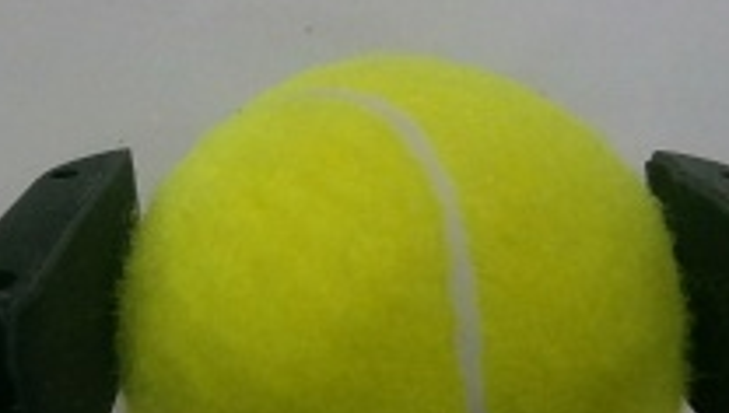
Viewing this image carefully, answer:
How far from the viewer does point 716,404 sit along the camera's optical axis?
0.092 metres

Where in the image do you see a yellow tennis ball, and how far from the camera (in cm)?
[404,337], 7.6 cm

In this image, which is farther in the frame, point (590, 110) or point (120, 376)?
point (590, 110)

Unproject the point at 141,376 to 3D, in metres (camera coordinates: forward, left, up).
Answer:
(0.088, 0.026, -0.020)

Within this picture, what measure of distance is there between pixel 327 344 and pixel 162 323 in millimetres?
22

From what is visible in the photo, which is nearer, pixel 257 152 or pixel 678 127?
pixel 257 152

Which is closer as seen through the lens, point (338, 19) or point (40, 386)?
point (40, 386)

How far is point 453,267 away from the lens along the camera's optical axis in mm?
78

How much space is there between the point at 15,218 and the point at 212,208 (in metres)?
0.023

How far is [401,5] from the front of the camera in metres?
0.140

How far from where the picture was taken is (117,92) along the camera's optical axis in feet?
0.433

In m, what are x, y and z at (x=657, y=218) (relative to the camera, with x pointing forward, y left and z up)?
(0.098, -0.037, -0.002)

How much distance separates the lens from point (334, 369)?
7.5 cm

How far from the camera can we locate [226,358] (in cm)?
7.9

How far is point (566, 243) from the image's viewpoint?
0.273 ft

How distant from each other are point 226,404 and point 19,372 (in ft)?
0.068

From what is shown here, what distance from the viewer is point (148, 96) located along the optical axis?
0.434 feet
